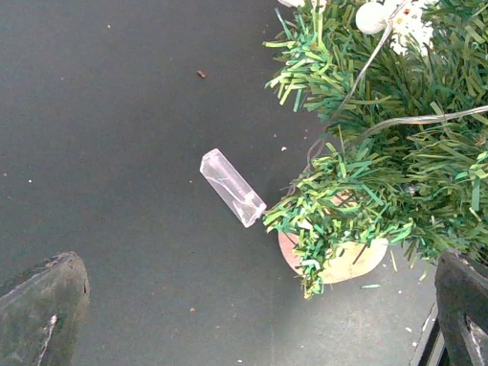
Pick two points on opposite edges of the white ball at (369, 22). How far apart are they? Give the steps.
True size ~ 1.6 cm
Opposite edges: (367, 34), (375, 2)
Size in the image = sqrt((375 - 367)**2 + (34 - 2)**2) = 33 px
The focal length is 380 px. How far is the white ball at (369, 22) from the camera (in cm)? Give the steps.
Distance from the camera = focal length * true size / size in the image = 380 * 1.6 / 33 = 18.4 cm
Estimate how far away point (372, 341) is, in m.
0.353
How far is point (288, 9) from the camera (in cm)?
51.6
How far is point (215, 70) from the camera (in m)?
0.441
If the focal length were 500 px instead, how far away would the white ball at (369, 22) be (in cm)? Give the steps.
Distance from the camera = focal length * true size / size in the image = 500 * 1.6 / 33 = 24.2 cm
